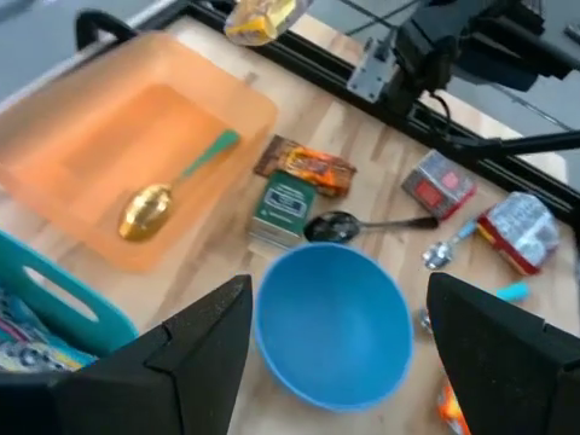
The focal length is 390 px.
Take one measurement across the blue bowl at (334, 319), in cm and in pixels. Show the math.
Physical size ≈ 14.9 cm
Edge pixels: (271, 265), (396, 389)
Size in the image = √((396 − 271)² + (389 − 265)²) = 176 px
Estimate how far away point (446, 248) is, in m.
0.51
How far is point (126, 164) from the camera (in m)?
0.44
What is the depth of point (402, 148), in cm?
61.7
